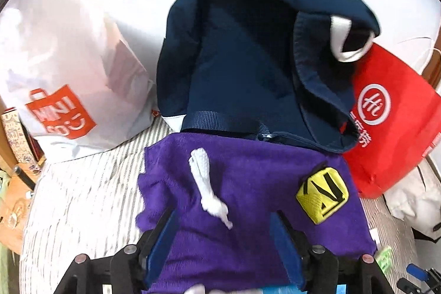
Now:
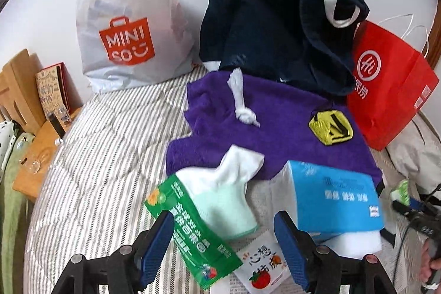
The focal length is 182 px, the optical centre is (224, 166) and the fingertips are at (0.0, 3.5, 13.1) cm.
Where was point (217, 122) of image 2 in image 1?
[181, 216]
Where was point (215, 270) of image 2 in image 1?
out of view
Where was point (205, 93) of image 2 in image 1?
[161, 183]
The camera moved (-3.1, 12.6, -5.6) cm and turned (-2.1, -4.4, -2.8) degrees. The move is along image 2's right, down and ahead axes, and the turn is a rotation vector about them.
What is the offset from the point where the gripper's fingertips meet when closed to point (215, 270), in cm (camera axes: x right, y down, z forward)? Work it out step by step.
Same point in image 1: out of view, so can't triangulate
Estimated depth ≈ 15.9 cm
Right of the camera ≈ -0.9 cm
Down from the camera ≈ 10.3 cm
Offset = (right, down, depth) - fingertips = (-0.9, 10.3, 15.9) - (0.0, 3.5, 13.1) = (-0.9, 6.8, 2.8) cm
Would the fingertips close on that exact spot? no
